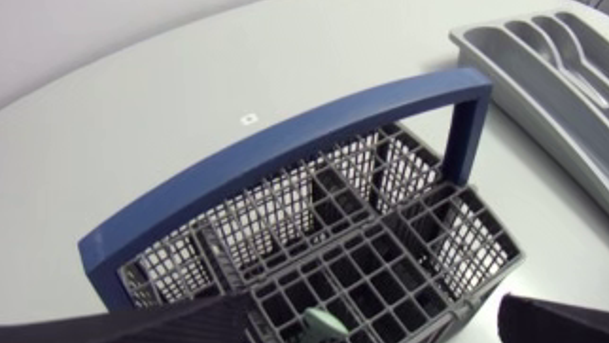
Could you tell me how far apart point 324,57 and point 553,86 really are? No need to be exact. 31cm.
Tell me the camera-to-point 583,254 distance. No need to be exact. 36cm.
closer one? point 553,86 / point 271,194 Point 271,194.
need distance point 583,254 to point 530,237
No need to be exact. 6cm.
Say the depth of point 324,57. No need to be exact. 57cm.
